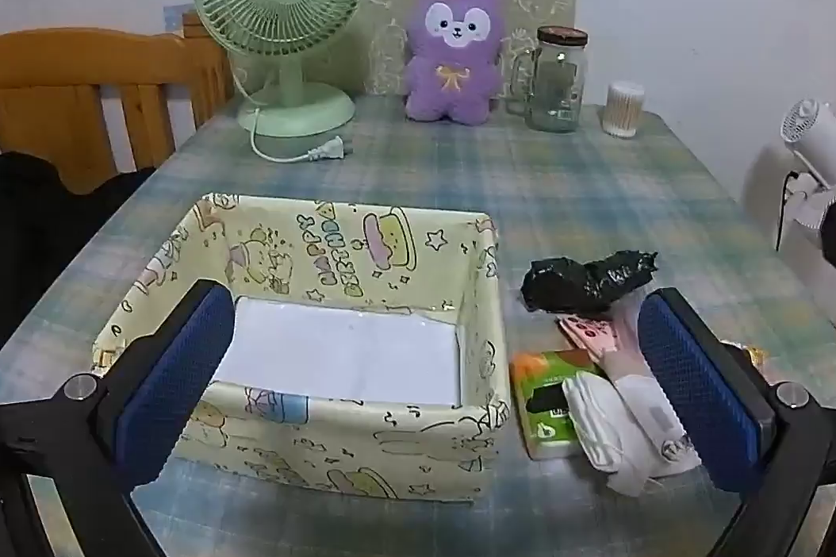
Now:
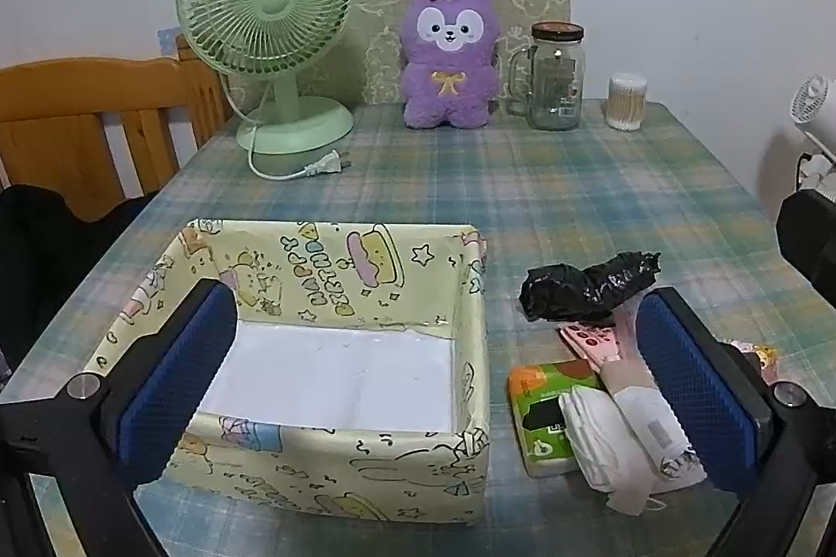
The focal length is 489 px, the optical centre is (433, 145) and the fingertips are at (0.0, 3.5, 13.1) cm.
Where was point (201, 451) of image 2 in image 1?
[218, 423]
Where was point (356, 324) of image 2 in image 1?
[363, 305]
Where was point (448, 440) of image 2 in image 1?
[473, 413]
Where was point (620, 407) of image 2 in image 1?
[620, 393]
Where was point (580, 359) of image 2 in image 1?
[579, 349]
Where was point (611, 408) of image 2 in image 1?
[612, 394]
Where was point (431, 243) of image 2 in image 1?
[445, 229]
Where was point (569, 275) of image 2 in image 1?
[570, 269]
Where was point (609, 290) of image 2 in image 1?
[608, 285]
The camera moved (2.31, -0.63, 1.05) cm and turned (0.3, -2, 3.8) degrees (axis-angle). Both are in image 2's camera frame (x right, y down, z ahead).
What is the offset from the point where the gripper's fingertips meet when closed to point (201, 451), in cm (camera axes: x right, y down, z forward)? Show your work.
Same point in image 1: (218, 423)
Lens distortion: too large to triangulate
Depth ≈ 17.6 cm
Right of the camera ≈ -10.8 cm
Down from the camera ≈ 14.3 cm
From the fingertips = (right, down, depth) − fingertips = (-10.8, 14.3, 17.6) − (0.0, 3.5, 13.1) = (-10.8, 10.8, 4.5) cm
Would the fingertips close on that exact spot? no
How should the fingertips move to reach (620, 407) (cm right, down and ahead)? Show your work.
Same point in image 1: (620, 393)
Lens distortion: too large to triangulate
Depth ≈ 22.1 cm
Right of the camera ≈ 10.0 cm
Down from the camera ≈ 14.0 cm
From the fingertips = (right, down, depth) − fingertips = (10.0, 14.0, 22.1) − (0.0, 3.5, 13.1) = (10.0, 10.5, 9.0) cm
Would the fingertips close on that exact spot? no
